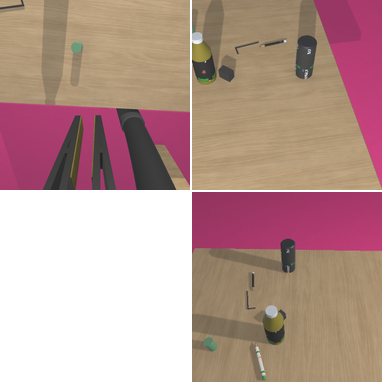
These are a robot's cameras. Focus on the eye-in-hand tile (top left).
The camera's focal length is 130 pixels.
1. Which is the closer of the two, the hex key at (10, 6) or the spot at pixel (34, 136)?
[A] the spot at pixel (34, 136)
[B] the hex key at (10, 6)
[B]
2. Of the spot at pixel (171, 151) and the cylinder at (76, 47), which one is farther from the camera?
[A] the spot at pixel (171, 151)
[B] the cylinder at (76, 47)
[A]
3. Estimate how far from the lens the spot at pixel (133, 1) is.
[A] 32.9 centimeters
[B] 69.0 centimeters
[A]
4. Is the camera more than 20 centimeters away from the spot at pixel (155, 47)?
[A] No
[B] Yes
[B]
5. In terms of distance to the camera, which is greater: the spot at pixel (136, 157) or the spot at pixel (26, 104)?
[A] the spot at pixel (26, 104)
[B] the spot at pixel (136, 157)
[A]
